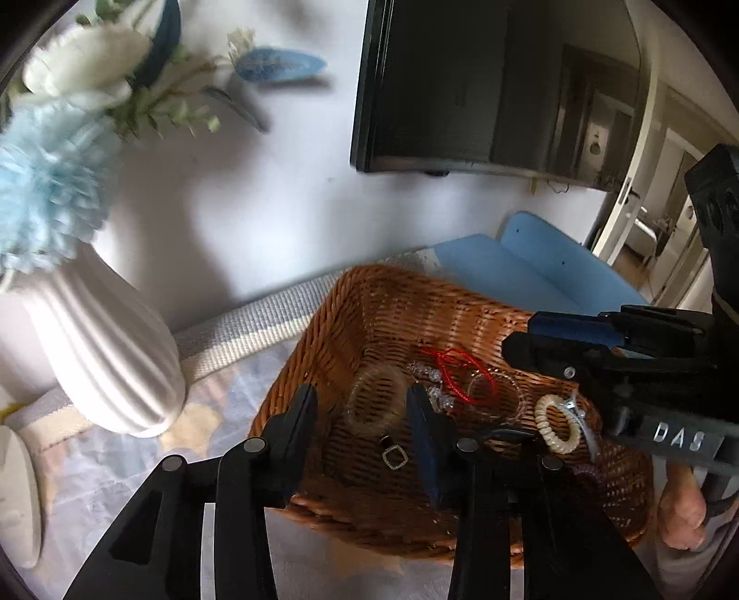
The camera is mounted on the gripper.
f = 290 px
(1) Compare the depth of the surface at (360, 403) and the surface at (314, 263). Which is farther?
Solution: In this photo, of the surface at (360, 403) and the surface at (314, 263), the more distant one is the surface at (314, 263).
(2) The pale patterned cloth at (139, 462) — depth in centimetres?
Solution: The estimated depth of the pale patterned cloth at (139, 462) from the camera is 13.4 centimetres.
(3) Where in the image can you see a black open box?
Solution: I don't see a black open box.
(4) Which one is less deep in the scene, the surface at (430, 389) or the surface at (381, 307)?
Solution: Of the surface at (430, 389) and the surface at (381, 307), the one in front from the camera's view is the surface at (430, 389).
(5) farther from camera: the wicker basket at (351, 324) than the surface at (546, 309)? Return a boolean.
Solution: False
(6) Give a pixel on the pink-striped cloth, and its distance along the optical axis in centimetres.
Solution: I can't see the pink-striped cloth here.
